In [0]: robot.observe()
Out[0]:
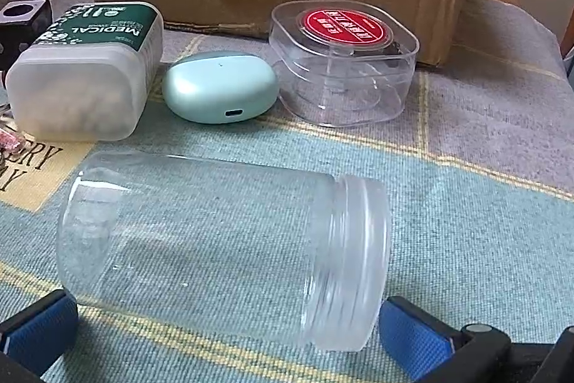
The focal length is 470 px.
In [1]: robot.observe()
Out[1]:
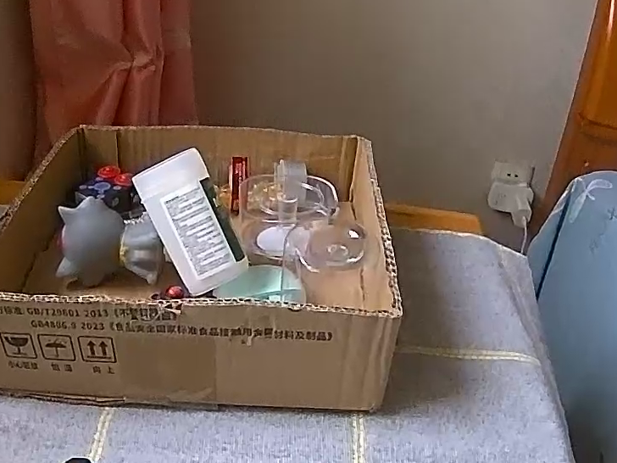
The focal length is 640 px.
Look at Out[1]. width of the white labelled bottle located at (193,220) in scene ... 0.04 m
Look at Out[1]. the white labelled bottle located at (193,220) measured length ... 0.08 m
